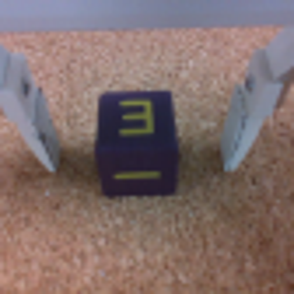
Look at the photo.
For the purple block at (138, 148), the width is 3 centimetres.
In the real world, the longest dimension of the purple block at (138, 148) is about 5 centimetres.
